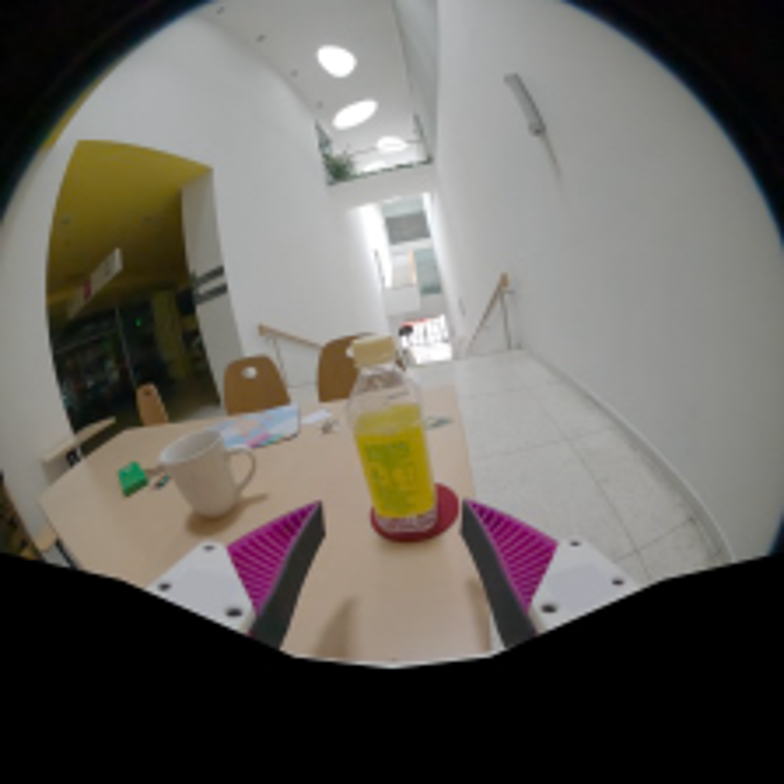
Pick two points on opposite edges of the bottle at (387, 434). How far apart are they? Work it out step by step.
True span ≈ 5.2 cm
Opposite edges: (356, 440), (421, 429)
Span in pixels = √((421 - 356)² + (440 - 429)²) = 66 px
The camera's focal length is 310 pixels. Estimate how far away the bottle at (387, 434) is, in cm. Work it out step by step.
Depth = focal length × true span / span in pixels = 310 × 5.2 / 66 = 24.4 cm
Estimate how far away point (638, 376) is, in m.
1.501
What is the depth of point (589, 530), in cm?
102.1
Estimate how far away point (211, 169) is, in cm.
262.0
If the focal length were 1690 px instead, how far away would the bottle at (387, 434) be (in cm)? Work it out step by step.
Depth = focal length × true span / span in pixels = 1690 × 5.2 / 66 = 133.2 cm
